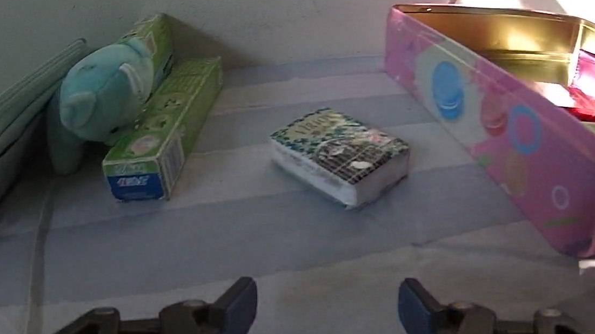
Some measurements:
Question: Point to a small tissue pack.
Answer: column 341, row 156

